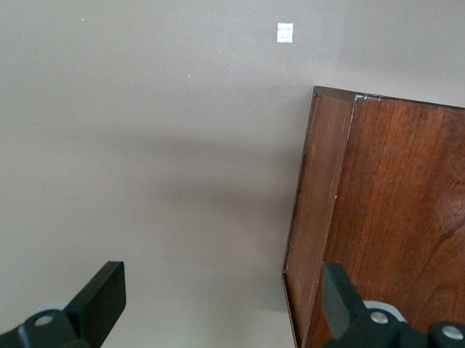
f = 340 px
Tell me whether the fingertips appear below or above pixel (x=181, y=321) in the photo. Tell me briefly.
In the photo, the fingertips are above pixel (x=181, y=321).
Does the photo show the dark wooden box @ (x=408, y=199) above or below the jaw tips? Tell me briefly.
The dark wooden box @ (x=408, y=199) appears above the jaw tips in the photo.
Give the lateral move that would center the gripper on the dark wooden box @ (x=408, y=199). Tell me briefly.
Best guess: 7.4 inches right.
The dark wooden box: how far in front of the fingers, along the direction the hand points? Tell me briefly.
About 7.9 inches, forward only.
